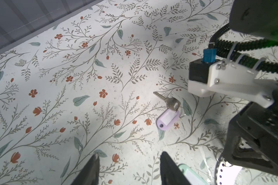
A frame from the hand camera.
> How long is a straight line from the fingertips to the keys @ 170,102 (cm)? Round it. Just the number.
15
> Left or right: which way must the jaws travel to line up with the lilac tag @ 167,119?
right
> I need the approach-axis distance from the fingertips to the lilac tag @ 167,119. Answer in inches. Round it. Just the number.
4
